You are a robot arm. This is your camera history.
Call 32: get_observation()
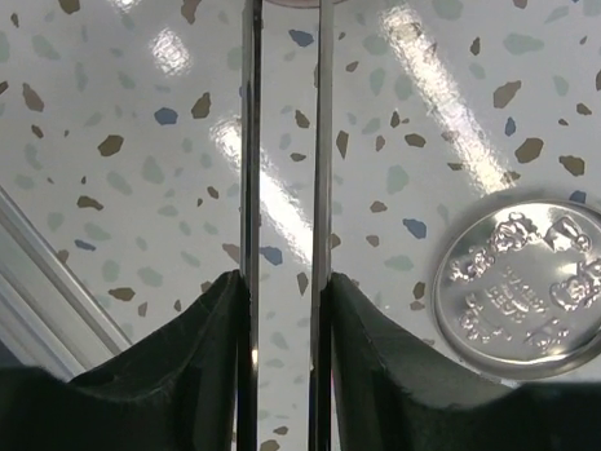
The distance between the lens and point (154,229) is 0.368 metres.
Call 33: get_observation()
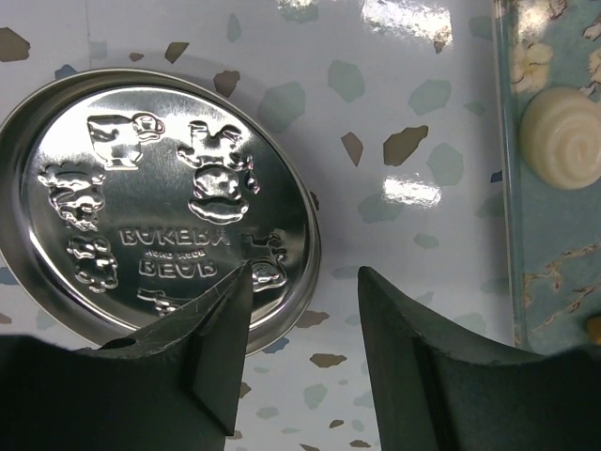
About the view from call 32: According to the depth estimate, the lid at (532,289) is 0.363 metres from the camera.
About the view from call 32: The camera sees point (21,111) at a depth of 0.345 metres.
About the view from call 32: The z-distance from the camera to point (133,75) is 0.333 metres.
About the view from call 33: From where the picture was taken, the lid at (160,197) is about 0.158 metres away.
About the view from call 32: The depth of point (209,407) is 0.091 metres.
